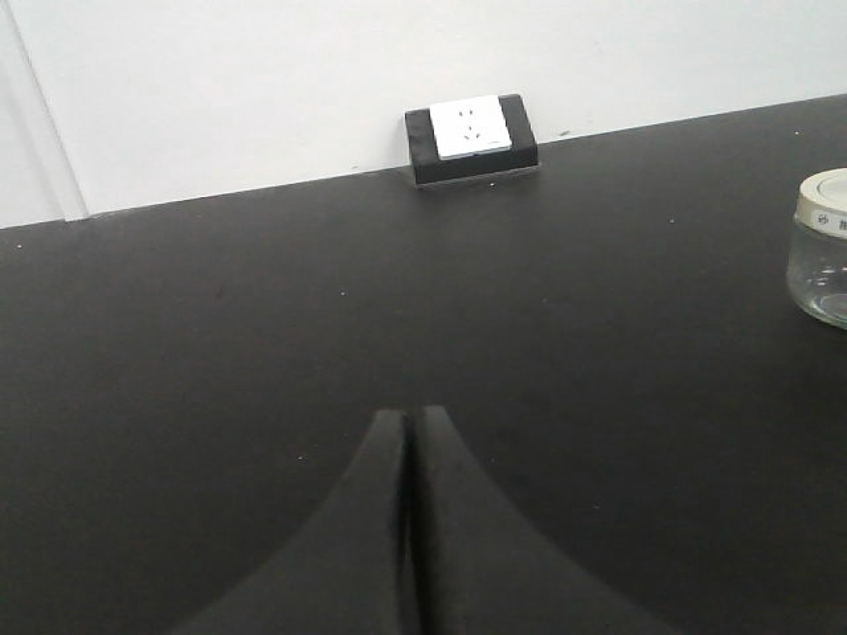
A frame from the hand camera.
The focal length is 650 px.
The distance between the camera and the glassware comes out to 0.38 meters.
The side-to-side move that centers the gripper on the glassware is 0.24 meters to the right.
